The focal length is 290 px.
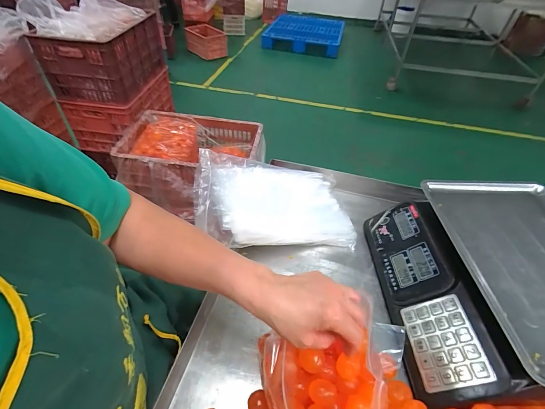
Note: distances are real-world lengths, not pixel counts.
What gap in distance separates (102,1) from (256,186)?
42.09 inches

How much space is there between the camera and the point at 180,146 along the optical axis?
3.423 ft

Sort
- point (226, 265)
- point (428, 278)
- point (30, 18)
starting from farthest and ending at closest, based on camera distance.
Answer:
1. point (30, 18)
2. point (428, 278)
3. point (226, 265)

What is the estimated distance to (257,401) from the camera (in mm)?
387

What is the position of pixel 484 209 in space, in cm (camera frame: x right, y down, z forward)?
(36.1, 0.8, 50.2)

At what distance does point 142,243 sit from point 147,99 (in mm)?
1194

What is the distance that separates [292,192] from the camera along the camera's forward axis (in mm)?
603

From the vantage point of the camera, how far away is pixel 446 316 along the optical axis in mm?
425

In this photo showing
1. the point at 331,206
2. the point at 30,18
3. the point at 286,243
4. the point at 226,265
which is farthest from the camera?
the point at 30,18

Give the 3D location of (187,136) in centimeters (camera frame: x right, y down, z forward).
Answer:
(-31.3, -25.1, 108.0)

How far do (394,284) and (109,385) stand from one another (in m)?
0.43

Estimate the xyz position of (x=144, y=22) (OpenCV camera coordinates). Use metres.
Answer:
(-0.526, -0.746, 1.208)

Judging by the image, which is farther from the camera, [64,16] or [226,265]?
[64,16]

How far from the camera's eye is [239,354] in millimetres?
439

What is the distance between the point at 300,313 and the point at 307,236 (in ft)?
0.89

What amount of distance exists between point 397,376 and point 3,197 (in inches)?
19.17

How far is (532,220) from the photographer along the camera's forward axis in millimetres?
490

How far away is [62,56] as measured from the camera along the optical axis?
1.02 meters

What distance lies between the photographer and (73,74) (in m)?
1.08

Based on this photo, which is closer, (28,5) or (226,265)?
(226,265)

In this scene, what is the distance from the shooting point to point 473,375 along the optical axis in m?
0.37

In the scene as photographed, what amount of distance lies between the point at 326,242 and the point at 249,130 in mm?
689

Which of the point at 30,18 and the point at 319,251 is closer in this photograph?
the point at 319,251
